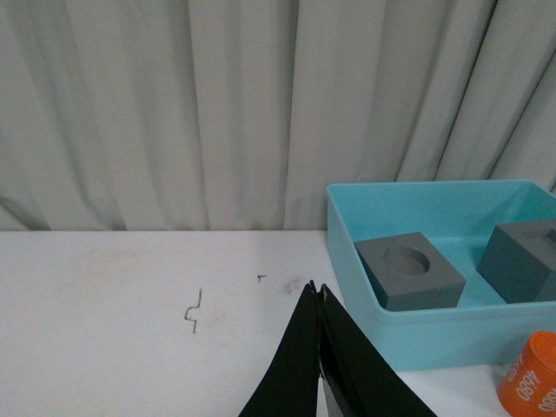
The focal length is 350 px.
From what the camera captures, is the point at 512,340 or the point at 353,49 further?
the point at 353,49

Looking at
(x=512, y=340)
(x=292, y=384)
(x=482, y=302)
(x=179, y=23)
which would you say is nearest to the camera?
(x=292, y=384)

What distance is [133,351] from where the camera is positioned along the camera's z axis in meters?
0.380

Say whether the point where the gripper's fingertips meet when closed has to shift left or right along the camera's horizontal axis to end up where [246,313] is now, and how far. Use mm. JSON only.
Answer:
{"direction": "left", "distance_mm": 47}

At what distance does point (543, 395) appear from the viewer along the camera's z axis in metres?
0.294

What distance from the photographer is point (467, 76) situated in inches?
17.29

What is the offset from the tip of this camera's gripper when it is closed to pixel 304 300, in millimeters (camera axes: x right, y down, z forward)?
(-2, 1, -12)

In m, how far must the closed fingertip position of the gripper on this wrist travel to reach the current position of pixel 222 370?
0.304

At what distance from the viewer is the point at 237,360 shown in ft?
1.218

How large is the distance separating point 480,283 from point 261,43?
421 millimetres

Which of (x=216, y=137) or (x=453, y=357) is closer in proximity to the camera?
(x=453, y=357)

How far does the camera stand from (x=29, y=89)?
0.411m

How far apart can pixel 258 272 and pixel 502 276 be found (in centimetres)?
31.9

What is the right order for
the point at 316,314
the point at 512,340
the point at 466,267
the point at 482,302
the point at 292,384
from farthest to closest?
the point at 466,267 → the point at 482,302 → the point at 512,340 → the point at 316,314 → the point at 292,384

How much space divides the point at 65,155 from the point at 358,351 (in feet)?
1.681

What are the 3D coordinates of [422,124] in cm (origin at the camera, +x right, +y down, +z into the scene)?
(19.2, -11.8, 45.8)

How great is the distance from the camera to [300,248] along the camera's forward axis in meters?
0.533

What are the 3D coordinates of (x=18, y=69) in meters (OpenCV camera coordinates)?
(-0.299, -0.166, 0.397)

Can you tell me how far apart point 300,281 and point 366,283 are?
15.7cm

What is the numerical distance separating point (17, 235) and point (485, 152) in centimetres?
73.0

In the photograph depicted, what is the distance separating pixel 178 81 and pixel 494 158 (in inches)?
18.04

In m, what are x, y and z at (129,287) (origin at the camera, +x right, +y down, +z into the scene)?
(-0.197, 0.099, 0.460)

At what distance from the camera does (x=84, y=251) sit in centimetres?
52.3

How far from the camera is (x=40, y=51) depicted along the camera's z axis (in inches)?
15.60

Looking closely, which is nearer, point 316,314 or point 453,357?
point 316,314

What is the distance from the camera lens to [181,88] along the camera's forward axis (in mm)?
430

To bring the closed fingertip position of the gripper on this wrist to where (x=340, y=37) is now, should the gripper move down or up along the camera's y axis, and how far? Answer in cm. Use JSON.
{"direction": "up", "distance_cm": 21.9}
